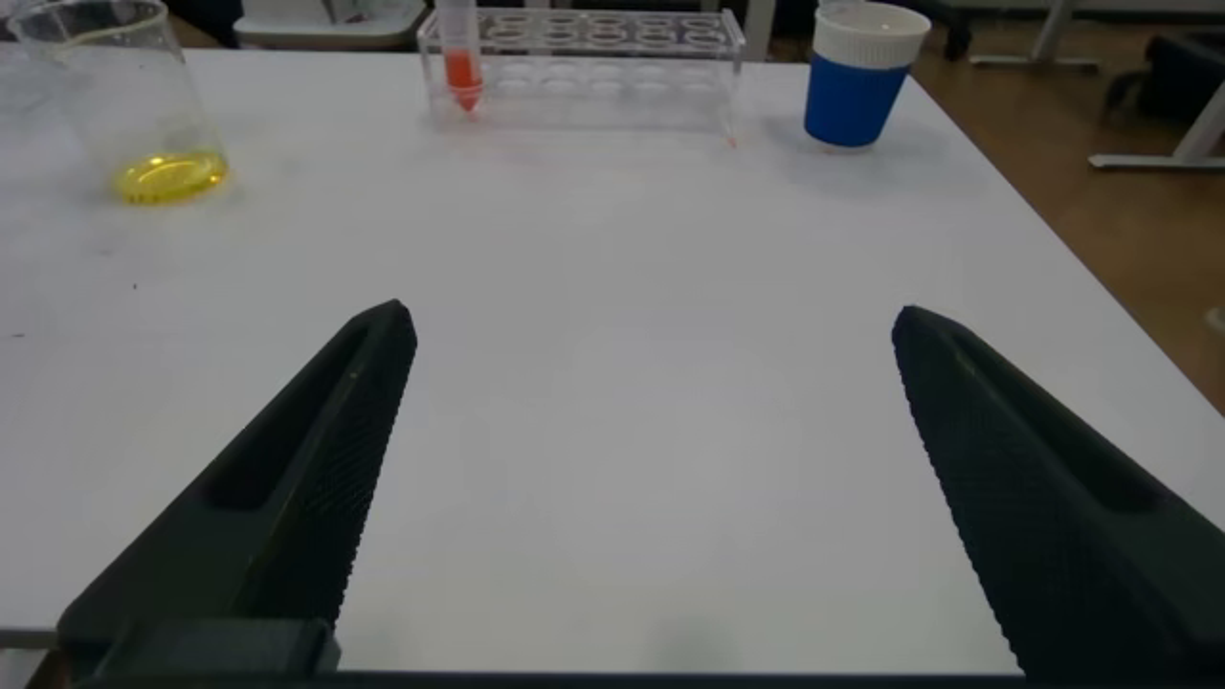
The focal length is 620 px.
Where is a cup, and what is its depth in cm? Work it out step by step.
Location: (869, 35)
Edge pixels: (810, 70), (903, 80)
Size in pixels = sqrt((903 - 810)^2 + (80 - 70)^2) = 94 px
Physical size: about 6.5 cm
Distance = focal length * physical size / size in pixels = 620 * 6.5 / 94 = 42.9 cm
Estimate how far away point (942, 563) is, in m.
0.241
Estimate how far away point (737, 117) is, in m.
0.526
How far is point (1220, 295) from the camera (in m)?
1.536
